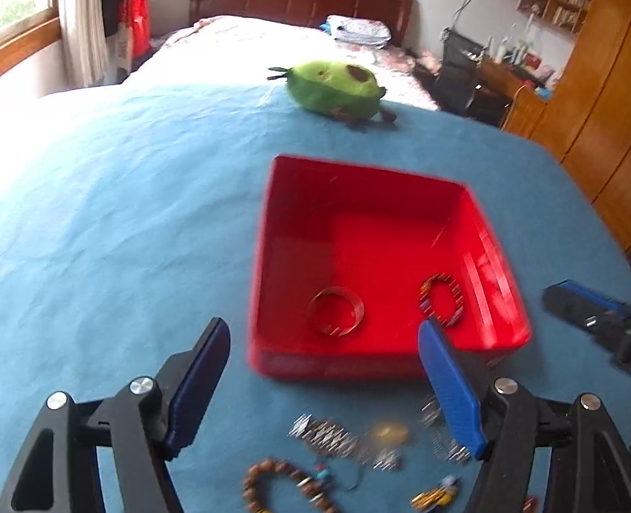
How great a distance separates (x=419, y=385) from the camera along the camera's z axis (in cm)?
27.1

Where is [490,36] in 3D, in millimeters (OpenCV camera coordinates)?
(1663, -2087, 2160)

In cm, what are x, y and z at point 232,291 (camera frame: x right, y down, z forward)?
(-8.0, 3.4, 30.1)

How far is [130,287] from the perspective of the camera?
0.280 meters

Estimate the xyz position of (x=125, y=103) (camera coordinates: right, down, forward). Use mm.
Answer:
(-386, -302, 507)

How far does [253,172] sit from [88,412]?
1.269 ft

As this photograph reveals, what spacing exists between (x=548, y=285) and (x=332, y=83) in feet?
1.580

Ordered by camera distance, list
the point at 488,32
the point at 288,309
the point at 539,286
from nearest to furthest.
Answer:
the point at 288,309
the point at 539,286
the point at 488,32

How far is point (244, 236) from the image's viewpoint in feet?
1.137

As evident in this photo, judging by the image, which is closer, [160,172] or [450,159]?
[160,172]

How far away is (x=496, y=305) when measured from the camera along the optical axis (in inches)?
11.67

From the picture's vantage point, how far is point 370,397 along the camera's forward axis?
25.9 centimetres

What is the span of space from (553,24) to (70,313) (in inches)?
133.29

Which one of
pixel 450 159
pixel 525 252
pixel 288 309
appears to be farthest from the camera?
pixel 450 159

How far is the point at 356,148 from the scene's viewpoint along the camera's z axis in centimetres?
49.5

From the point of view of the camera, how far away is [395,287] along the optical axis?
1.108 ft

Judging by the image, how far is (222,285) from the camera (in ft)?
0.994

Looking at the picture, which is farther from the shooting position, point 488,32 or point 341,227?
point 488,32

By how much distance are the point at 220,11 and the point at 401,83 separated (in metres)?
1.602

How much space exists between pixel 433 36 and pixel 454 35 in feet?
2.200

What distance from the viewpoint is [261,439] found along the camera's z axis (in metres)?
0.222

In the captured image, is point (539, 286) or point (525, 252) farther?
point (525, 252)

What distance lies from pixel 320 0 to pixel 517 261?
2571 millimetres
